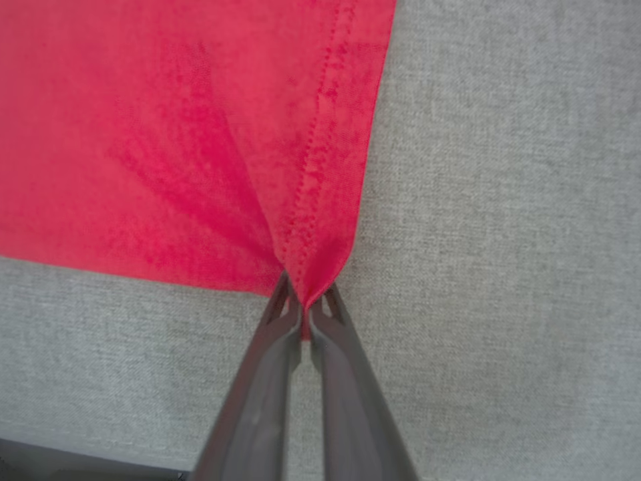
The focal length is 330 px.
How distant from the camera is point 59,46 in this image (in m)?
0.097

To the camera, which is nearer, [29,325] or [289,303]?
[289,303]

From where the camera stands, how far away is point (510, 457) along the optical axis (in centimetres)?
10.9

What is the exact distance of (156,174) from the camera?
0.100 m

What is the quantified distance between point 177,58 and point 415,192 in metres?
0.083

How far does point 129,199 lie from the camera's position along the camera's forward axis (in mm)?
101

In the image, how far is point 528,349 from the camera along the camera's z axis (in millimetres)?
104

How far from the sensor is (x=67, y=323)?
109 mm

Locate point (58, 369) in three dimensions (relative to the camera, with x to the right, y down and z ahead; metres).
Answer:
(-0.091, 0.045, 0.111)

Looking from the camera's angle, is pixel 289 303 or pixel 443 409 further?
pixel 443 409

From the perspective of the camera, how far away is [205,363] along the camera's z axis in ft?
0.356

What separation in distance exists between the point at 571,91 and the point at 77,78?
15.3 cm

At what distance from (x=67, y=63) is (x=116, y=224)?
0.052 metres

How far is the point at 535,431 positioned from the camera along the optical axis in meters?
0.108

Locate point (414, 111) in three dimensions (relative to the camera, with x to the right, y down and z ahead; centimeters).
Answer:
(2.9, -3.9, 9.9)

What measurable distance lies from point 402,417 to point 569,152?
99 millimetres

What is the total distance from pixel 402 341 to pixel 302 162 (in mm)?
64

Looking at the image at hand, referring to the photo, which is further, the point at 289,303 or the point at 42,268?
the point at 42,268

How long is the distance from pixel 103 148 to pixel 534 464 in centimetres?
17.5

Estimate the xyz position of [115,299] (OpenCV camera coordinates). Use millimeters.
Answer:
(-67, 19, 107)

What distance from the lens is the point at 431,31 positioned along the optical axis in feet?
0.327
